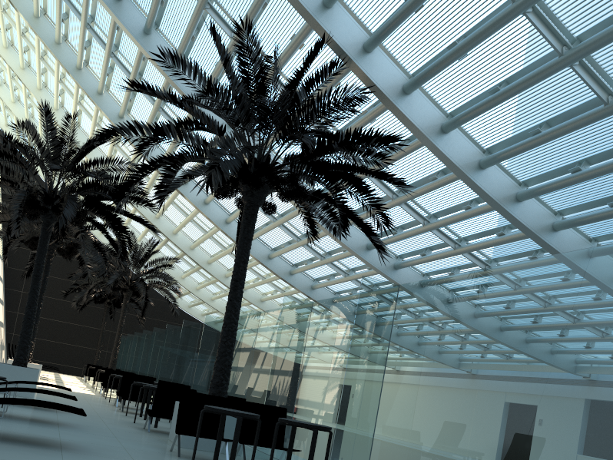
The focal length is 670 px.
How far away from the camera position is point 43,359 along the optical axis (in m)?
37.4

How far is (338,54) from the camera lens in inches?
473

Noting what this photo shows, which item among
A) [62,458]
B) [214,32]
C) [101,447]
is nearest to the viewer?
[62,458]

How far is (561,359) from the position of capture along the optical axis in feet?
17.6

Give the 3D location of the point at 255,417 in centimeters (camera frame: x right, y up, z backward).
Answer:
(-60, -220, -768)

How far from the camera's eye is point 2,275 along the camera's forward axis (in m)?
36.4

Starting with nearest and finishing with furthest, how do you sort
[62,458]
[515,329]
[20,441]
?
[515,329] < [62,458] < [20,441]

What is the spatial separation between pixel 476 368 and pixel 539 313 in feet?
2.99

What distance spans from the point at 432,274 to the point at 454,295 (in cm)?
1173

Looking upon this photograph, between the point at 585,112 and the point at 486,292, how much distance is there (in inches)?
191

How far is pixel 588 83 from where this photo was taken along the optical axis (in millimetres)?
9736

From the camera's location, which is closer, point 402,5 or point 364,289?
point 364,289

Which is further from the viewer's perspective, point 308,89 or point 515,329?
point 308,89

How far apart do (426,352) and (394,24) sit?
231 inches

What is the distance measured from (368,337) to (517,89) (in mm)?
4744

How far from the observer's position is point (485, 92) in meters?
11.5

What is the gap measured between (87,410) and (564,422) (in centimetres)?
1110

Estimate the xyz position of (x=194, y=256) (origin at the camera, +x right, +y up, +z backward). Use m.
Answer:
(-4.79, -1.16, -28.85)

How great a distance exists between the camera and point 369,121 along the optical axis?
13468 mm

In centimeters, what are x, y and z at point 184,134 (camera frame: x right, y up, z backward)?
(-196, 150, -1114)

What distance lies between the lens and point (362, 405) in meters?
7.84

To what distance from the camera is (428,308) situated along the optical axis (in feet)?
24.6
